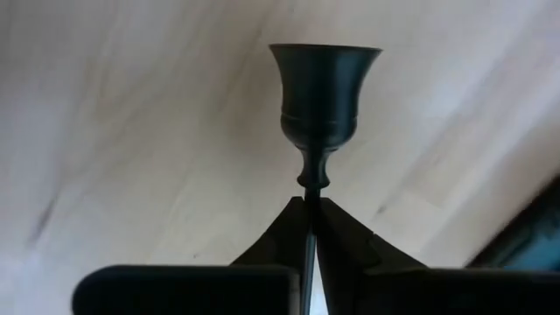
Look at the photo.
Input: Are the camera and the point at (293, 115) separated by more than 6 cm? Answer yes or no.
Output: yes
Input: Tell me if the point at (27, 301) is beyond 6 cm from the camera. Answer yes or no.
Output: yes
Input: Range to the point at (238, 134)? In centimetres, please.
Output: approx. 12.2 cm
Input: How far is the point at (27, 301) away from the point at (451, 120)? In centimetres, please.
Output: approx. 22.9 cm
Input: Is the point at (451, 120) at less than 28 cm from the camera? Answer yes or no.
Output: yes
Input: Estimate depth: the point at (475, 21). In centimetres, please.
Output: approx. 12.1 cm
Input: Relative to the camera, is the point at (156, 68) farther off than the point at (395, 242)? Answer yes or no.
Output: no
